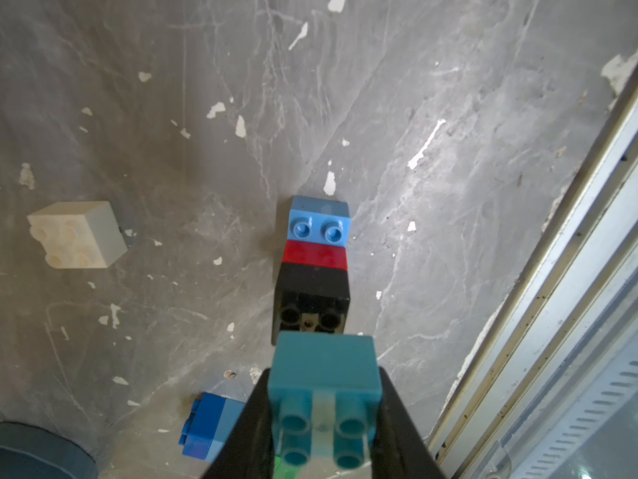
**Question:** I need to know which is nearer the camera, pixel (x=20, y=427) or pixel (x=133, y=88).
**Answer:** pixel (x=133, y=88)

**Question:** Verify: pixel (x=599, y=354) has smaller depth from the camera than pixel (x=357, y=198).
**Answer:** nope

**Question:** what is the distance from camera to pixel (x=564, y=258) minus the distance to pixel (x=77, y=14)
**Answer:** 0.050m

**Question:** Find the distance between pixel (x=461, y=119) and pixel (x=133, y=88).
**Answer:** 0.160m

